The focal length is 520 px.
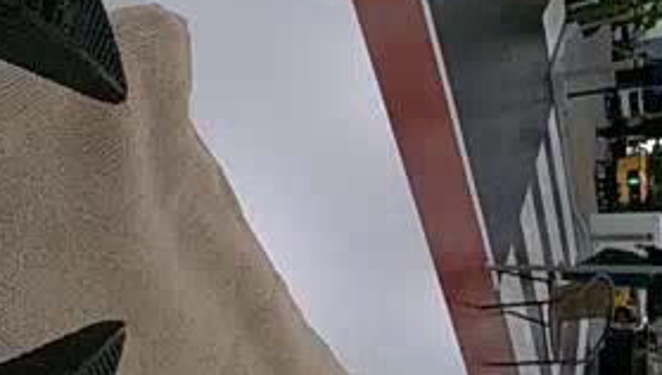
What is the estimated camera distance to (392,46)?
2.589 m

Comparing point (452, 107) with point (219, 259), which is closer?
point (219, 259)

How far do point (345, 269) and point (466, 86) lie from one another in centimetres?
327.2

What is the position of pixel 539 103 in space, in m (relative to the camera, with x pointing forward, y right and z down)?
(5.582, 2.233, -0.898)

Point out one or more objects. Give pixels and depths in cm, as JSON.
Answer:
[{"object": "towel", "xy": [174, 238], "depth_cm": 29.4}]

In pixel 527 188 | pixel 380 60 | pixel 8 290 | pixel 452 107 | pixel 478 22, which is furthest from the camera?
pixel 527 188

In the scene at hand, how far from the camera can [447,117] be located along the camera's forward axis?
320.5cm

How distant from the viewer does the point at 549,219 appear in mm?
5421

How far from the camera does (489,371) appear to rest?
352.8 centimetres

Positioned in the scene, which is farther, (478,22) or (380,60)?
(478,22)

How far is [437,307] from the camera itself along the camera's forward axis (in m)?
0.668

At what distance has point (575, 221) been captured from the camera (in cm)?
666.8

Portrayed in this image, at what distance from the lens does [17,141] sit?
8.86 inches

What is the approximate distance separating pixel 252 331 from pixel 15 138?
0.620ft

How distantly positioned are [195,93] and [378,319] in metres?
0.313

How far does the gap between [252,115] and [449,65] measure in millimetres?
3091

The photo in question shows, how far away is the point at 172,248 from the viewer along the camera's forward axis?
0.290 meters

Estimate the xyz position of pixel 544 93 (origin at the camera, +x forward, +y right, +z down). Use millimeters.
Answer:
(5870, 2400, -1050)
